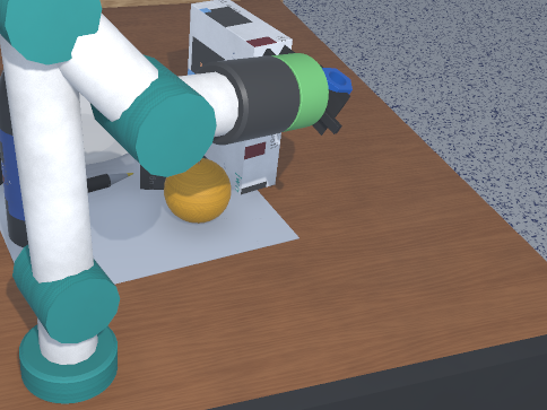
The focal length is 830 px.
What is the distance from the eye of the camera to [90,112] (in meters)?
1.221

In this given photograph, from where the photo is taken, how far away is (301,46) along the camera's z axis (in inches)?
59.40

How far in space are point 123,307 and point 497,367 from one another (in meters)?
0.397

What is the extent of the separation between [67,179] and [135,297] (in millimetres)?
280

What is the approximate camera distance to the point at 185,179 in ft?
3.218

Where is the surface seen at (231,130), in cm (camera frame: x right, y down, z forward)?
(-3.6, -6.2, 69.0)

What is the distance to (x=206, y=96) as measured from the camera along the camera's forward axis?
0.654 metres

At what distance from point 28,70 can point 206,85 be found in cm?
14.2

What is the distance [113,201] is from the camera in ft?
3.434

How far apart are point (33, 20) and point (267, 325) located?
44.9 centimetres

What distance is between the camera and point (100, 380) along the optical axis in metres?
0.770

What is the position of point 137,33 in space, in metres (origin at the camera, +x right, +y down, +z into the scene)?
(-0.248, -0.312, 1.490)

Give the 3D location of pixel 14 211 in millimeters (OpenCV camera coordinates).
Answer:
(-295, 8, 928)

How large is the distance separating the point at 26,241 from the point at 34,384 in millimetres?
232

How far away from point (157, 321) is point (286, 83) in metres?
0.311

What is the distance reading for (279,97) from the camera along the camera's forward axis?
27.75 inches

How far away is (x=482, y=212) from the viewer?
1.111 metres

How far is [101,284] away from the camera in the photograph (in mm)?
716
